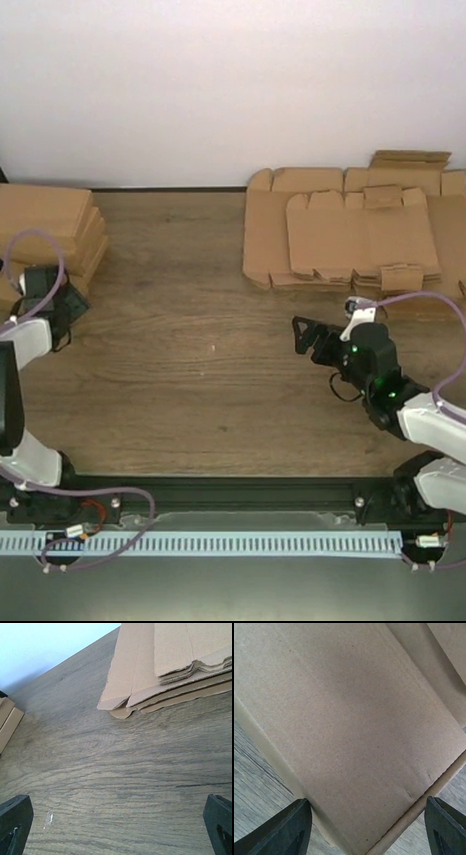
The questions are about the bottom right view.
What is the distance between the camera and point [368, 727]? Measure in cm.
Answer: 8.7 cm
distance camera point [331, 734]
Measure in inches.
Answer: 3.2 in
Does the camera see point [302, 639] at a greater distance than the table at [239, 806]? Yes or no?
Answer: no
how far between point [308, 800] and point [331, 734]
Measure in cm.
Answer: 3.4 cm
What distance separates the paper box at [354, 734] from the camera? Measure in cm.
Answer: 8.4 cm
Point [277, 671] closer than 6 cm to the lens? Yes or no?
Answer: no
